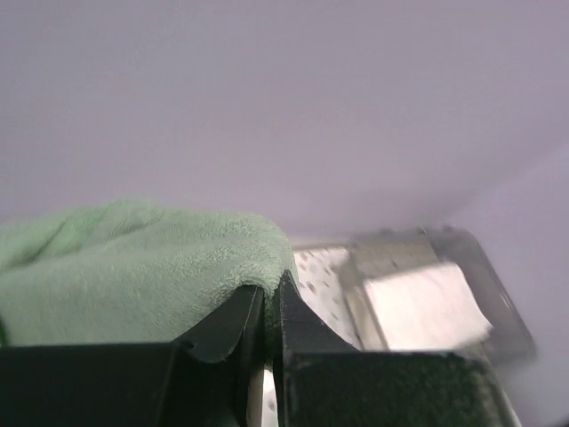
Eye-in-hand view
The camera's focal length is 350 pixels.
Along the camera's viewing axis, point <76, 133> is 12.2 in out.
Along the camera's viewing axis, point <172, 193> is 17.2 in out.
Along the camera's viewing axis, point <340, 178> is 20.9 in out.
Along the camera's viewing axis, point <546, 409> is 28.3 in out.
Along the camera's viewing axis, point <74, 291> is 6.0 in out.
